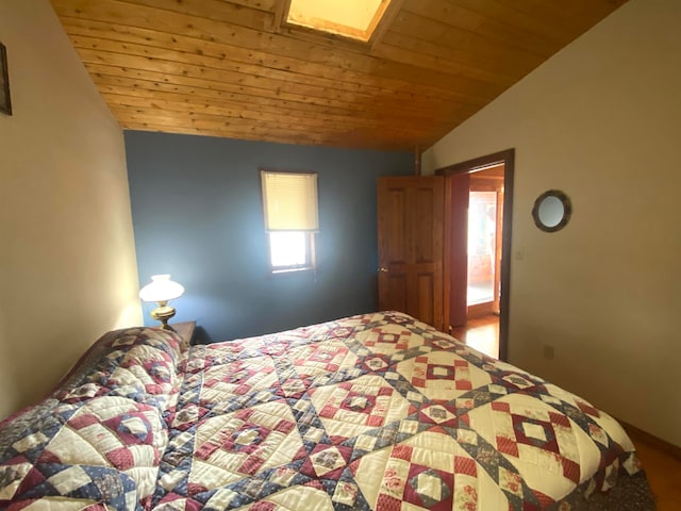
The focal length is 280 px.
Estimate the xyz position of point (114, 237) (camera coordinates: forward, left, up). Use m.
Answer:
(2.01, 1.62, 0.13)

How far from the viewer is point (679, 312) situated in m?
1.67

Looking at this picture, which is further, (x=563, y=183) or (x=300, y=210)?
(x=300, y=210)

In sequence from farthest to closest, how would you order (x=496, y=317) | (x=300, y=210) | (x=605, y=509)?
(x=496, y=317)
(x=300, y=210)
(x=605, y=509)

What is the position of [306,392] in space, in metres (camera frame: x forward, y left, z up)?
(1.31, 0.16, -0.64)

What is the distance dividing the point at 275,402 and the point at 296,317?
191 cm

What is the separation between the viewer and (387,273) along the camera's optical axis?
3131 mm

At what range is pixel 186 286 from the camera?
266 cm

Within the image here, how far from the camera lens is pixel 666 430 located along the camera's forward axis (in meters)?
1.74

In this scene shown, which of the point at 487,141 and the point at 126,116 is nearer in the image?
the point at 126,116

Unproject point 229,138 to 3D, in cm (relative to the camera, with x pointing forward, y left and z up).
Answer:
(268, 106, 111)

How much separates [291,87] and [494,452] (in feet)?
8.18

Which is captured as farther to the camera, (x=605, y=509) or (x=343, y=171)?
(x=343, y=171)

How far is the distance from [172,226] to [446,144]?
297 cm

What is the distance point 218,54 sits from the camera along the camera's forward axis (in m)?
1.83

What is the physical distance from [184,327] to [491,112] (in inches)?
134

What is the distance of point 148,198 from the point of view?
2.48m

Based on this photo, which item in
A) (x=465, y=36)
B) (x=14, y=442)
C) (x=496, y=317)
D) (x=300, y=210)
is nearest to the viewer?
(x=14, y=442)

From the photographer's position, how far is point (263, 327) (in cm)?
299

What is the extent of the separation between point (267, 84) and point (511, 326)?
117 inches

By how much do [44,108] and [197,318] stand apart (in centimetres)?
192

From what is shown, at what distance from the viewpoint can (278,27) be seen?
5.60 feet

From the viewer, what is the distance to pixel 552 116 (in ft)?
7.22
